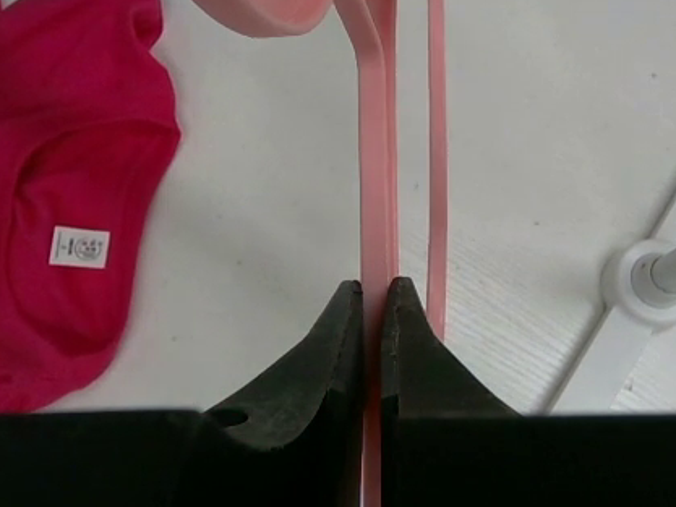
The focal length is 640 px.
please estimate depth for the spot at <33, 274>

0.42 m

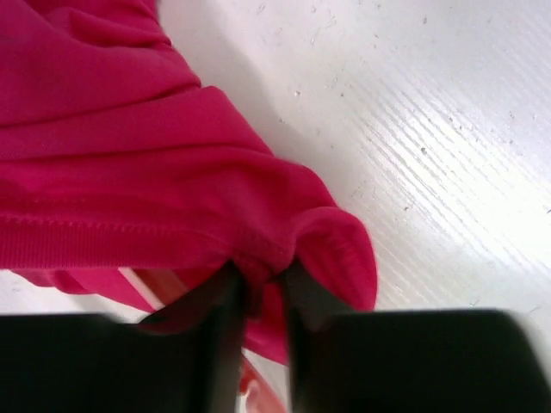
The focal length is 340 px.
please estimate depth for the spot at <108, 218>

0.12 m

